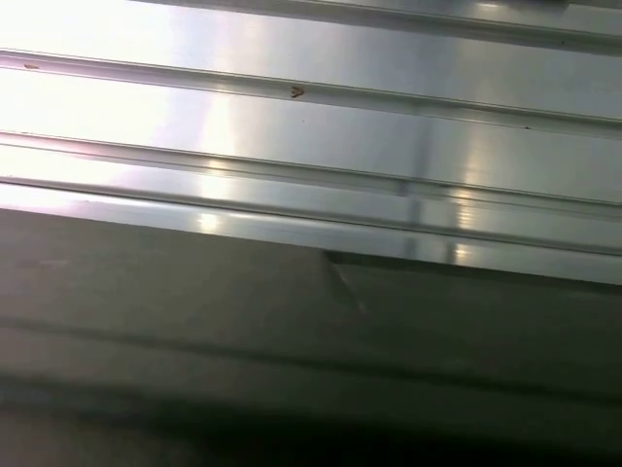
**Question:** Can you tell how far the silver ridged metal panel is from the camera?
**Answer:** 0.196 m from the camera.

